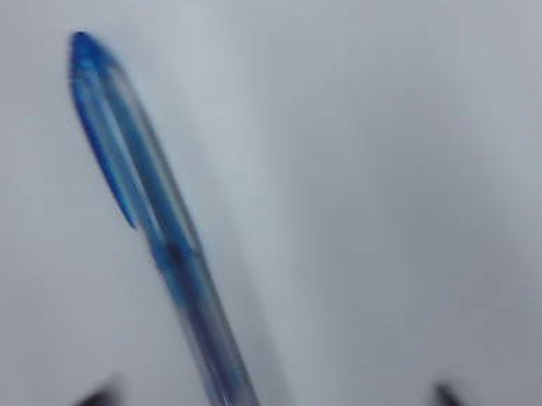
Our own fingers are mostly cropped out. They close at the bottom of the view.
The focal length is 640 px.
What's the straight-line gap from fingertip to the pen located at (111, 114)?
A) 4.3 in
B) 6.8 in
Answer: A)
